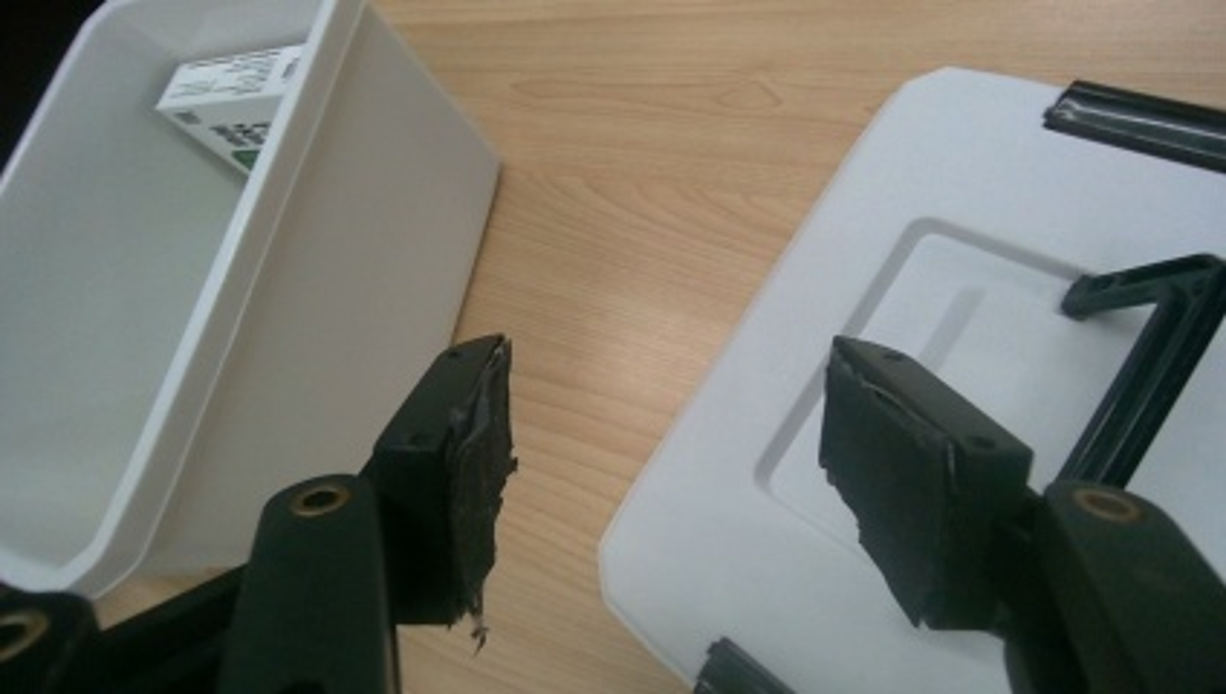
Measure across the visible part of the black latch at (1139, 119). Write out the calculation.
Physical size: about 1.7 cm
Endpoints: (1133, 148), (1145, 97)
Size in the image = sqrt((1145 - 1133)^2 + (148 - 97)^2) = 52 px
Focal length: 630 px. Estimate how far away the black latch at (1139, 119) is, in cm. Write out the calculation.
Distance from the camera = focal length * physical size / size in the image = 630 * 1.7 / 52 = 20.6 cm
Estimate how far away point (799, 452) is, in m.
0.210
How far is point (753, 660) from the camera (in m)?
0.189
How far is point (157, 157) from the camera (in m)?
0.328
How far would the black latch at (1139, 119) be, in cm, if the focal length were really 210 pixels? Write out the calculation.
Distance from the camera = focal length * physical size / size in the image = 210 * 1.7 / 52 = 6.9 cm
